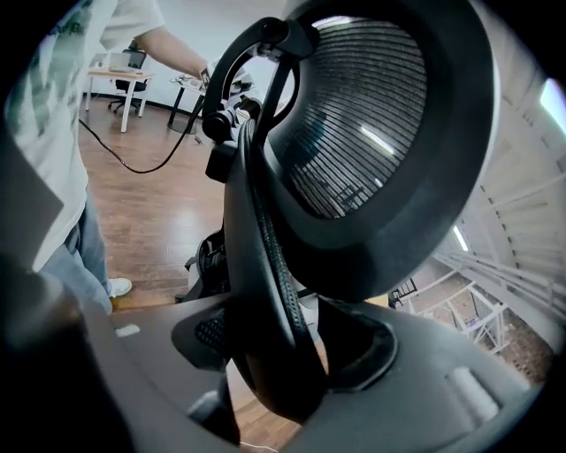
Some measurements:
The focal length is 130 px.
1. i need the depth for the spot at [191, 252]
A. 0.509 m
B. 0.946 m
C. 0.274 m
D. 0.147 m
B.
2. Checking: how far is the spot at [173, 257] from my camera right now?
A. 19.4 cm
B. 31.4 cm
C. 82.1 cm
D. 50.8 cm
C.
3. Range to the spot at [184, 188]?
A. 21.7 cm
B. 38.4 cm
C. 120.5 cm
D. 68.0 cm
C.
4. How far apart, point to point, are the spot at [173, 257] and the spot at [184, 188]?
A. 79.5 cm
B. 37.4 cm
A.
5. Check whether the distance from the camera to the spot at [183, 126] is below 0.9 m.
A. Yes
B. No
B.
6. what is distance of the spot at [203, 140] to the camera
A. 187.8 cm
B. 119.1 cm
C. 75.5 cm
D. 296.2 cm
A.
